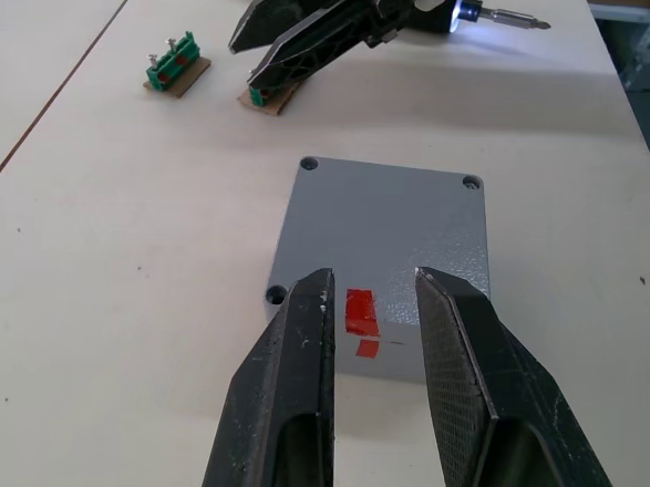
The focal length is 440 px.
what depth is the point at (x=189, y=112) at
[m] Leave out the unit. 0.297
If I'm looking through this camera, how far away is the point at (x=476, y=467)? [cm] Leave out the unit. 6.1
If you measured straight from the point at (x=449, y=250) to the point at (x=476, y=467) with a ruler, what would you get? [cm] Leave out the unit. 10.6
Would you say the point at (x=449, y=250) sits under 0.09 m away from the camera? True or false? false
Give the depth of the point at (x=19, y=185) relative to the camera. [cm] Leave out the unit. 25.7
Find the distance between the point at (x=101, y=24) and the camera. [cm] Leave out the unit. 35.5
